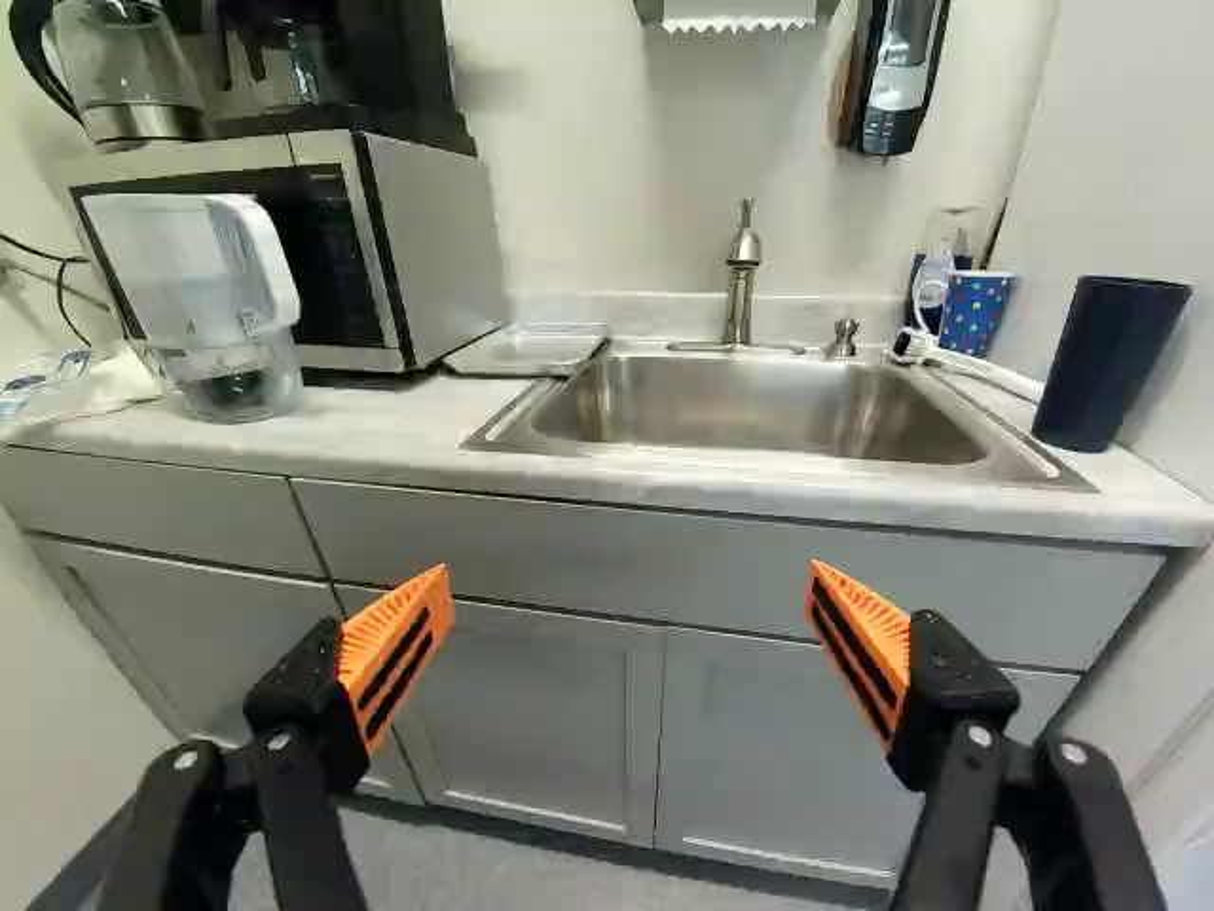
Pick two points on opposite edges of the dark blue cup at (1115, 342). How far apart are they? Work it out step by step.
Physical span ~ 16.5 cm
Edges: (1080, 450), (1136, 280)
Apparent span = sqrt((1136 - 1080)**2 + (450 - 280)**2) = 179 px
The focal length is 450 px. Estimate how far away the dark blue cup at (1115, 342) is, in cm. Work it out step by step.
Depth = focal length * physical span / apparent span = 450 * 16.5 / 179 = 41.5 cm
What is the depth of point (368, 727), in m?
0.126
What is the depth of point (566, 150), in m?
0.843
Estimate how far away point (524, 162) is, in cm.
85.9
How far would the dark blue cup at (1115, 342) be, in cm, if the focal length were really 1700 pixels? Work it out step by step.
Depth = focal length * physical span / apparent span = 1700 * 16.5 / 179 = 156.7 cm
